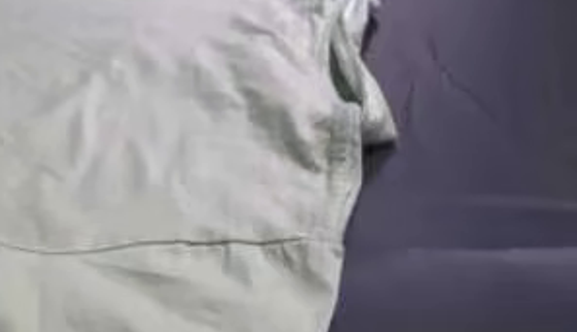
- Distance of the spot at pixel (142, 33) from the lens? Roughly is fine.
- I'd say 0.48 m.
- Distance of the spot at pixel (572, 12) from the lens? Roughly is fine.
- I'd say 0.50 m.
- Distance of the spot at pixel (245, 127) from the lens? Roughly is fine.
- I'd say 0.37 m.
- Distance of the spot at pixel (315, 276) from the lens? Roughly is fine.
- I'd say 0.28 m.
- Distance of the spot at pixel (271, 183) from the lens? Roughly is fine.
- I'd say 0.33 m.
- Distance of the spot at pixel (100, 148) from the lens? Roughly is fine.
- I'd say 0.36 m.
